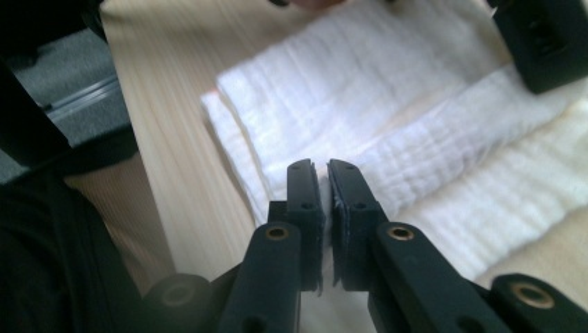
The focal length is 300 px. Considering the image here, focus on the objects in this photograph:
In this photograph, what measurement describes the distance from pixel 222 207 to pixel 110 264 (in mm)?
120

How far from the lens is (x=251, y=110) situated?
0.146m

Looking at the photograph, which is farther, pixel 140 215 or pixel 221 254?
pixel 140 215

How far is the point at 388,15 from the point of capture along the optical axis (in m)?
0.170

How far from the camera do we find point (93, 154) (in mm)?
360

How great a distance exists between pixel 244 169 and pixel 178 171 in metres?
0.037

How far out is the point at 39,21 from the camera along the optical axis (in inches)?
46.72

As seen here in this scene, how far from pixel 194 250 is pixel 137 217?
0.429ft

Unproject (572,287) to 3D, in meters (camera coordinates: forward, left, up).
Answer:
(0.104, -0.096, -0.042)

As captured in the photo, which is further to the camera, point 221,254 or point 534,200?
point 221,254

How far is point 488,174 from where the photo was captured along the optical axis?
0.108m

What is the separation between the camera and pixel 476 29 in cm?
15.6

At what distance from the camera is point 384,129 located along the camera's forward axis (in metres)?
0.128

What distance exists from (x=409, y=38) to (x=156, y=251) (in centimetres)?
21.4

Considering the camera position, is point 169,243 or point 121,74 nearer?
point 169,243

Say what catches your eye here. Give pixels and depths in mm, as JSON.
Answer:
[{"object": "towel", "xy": [387, 104], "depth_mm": 135}]

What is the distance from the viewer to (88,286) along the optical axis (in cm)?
18.3

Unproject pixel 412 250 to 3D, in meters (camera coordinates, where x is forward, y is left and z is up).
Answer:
(0.063, -0.025, -0.018)
